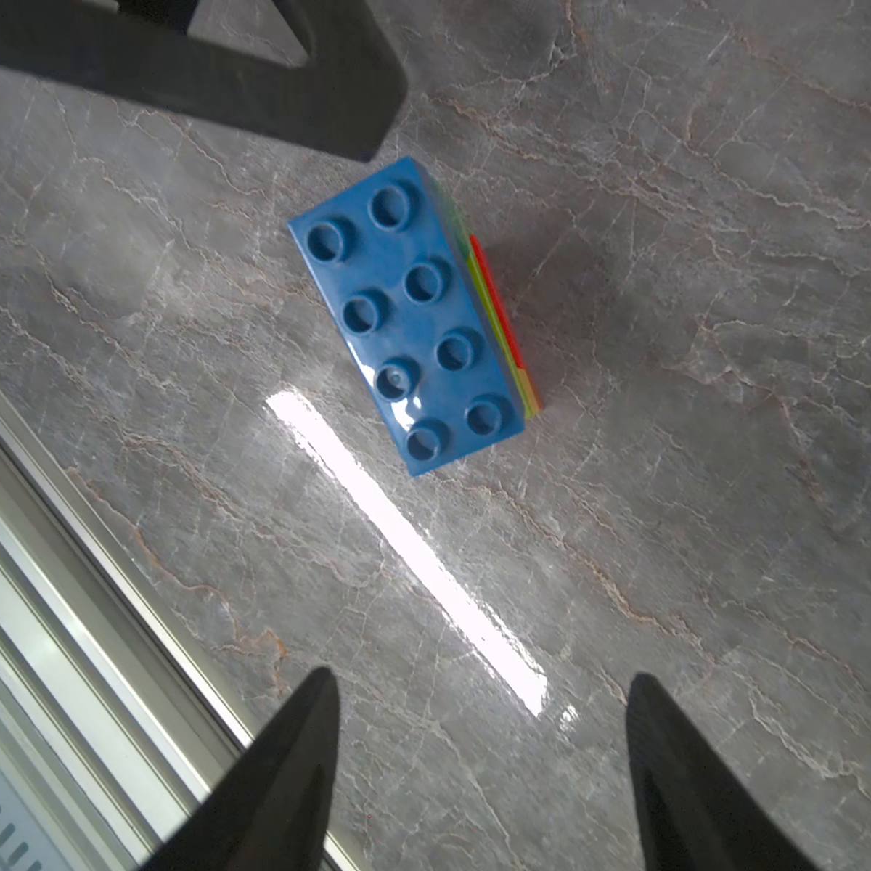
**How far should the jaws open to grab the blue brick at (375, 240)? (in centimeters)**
I'd say 3.1 centimeters.

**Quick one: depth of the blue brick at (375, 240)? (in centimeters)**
Looks like 10.6 centimeters.

